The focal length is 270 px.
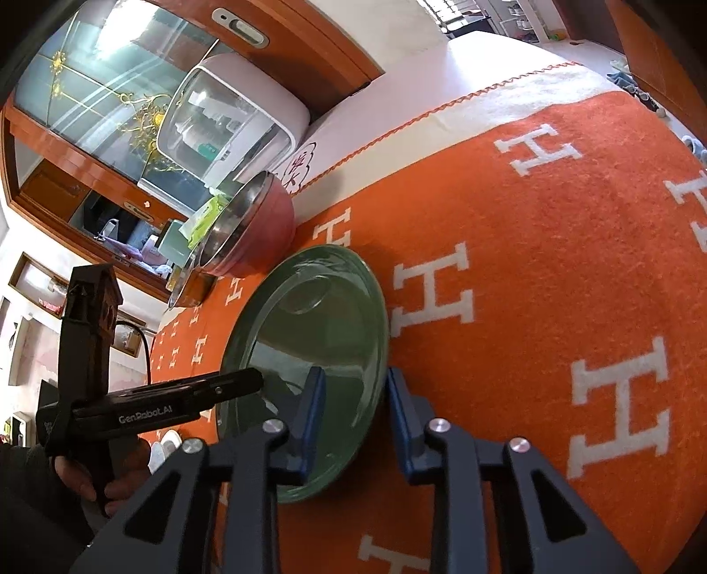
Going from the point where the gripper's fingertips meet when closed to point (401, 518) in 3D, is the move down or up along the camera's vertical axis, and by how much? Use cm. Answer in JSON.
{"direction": "down", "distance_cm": 5.9}

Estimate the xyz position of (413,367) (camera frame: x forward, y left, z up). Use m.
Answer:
(0.124, -0.028, -0.030)

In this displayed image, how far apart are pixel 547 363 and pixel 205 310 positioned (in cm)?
44.6

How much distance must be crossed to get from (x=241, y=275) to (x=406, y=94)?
302 millimetres

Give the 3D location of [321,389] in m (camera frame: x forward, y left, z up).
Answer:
(0.106, 0.013, -0.035)

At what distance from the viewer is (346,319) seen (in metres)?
0.16

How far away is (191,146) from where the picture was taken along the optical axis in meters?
0.45

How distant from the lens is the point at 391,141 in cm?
22.8

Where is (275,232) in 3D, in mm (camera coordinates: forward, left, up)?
(232, 71, 65)

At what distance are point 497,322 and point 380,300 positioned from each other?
54mm

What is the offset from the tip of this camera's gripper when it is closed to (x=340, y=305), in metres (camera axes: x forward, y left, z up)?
(0.035, 0.010, 0.035)

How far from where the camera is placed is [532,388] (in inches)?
3.28

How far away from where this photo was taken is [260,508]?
0.04 meters

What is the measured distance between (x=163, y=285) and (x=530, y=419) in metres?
1.76

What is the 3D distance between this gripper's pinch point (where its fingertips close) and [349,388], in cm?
1.0

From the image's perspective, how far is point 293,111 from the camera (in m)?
0.42

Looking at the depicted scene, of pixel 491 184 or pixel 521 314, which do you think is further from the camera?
pixel 491 184

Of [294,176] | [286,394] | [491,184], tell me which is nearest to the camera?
[491,184]

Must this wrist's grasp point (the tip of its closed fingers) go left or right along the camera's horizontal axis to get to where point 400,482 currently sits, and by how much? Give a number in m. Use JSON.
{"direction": "right", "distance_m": 0.019}

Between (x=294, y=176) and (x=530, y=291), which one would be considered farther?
(x=294, y=176)

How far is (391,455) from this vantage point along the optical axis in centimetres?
11.0

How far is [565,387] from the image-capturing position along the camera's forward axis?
7.4 centimetres

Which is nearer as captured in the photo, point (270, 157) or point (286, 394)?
point (286, 394)

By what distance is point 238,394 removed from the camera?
0.17 m

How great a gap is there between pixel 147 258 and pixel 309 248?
5.776ft

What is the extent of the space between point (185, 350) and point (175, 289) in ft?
0.47

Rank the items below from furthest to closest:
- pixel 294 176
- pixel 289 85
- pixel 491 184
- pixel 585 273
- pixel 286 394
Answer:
1. pixel 289 85
2. pixel 294 176
3. pixel 286 394
4. pixel 491 184
5. pixel 585 273
